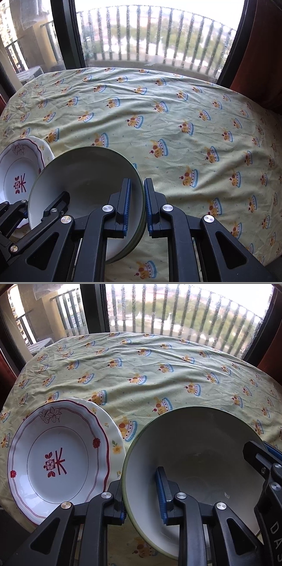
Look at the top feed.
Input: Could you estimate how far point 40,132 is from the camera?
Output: 267 millimeters
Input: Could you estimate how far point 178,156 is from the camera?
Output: 255 millimeters
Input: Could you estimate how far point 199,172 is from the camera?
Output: 239 millimeters
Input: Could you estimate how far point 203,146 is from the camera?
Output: 270 millimeters
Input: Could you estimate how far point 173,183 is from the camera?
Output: 227 millimeters
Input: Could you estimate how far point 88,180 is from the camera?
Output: 144 millimeters
